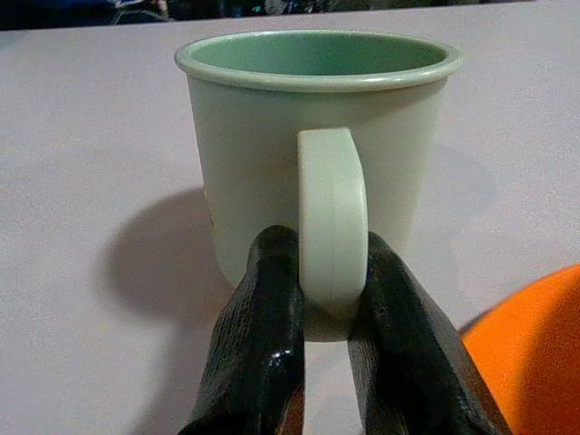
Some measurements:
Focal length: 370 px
Compared to the pale green mug at pixel (x=316, y=137), how much farther from the lens is point (x=166, y=413), in centimetres? Roughly is fine. Return JSON.
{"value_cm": 2}
From the camera, how far is point (x=180, y=274), in centimetres? Roughly is fine. Return JSON.
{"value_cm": 14}
what is distance of point (x=266, y=309) to the camera
[centimetres] Roughly is fine. Return JSON.
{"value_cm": 6}
What distance is point (x=330, y=160) from the camera at, in centimetres? Roughly is fine. Return JSON.
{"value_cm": 7}
